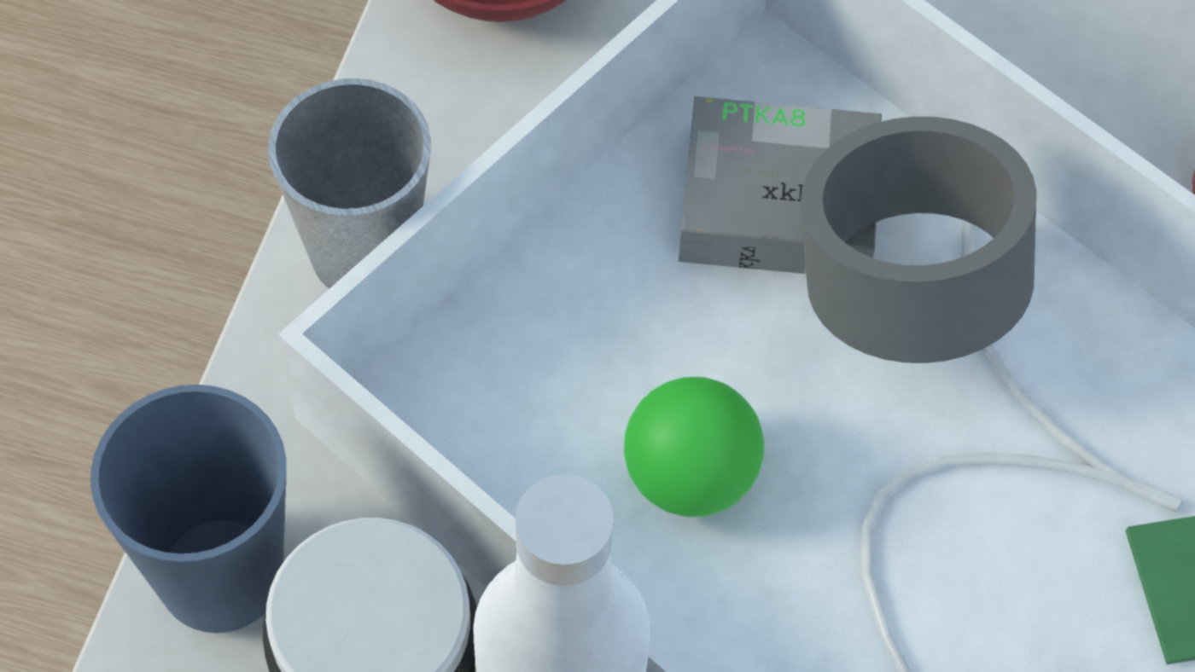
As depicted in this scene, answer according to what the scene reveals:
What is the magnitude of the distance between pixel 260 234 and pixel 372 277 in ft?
2.774

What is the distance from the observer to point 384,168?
3.338 ft

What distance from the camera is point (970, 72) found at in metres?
1.016

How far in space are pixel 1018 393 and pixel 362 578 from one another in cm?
31.1

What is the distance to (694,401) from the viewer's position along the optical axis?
3.089 feet

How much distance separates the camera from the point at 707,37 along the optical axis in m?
1.066

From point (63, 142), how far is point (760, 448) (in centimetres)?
100.2

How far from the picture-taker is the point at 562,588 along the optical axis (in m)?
0.739

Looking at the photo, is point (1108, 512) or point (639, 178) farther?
point (639, 178)

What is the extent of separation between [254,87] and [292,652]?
1066 mm

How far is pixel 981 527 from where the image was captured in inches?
38.55

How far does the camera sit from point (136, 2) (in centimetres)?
187.8

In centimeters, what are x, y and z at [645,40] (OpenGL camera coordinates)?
(2.0, 12.6, -101.4)

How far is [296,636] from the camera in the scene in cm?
83.5

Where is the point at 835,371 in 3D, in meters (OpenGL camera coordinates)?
(0.101, -0.015, -1.012)

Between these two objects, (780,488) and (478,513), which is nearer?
(478,513)

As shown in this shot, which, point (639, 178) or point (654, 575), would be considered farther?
point (639, 178)
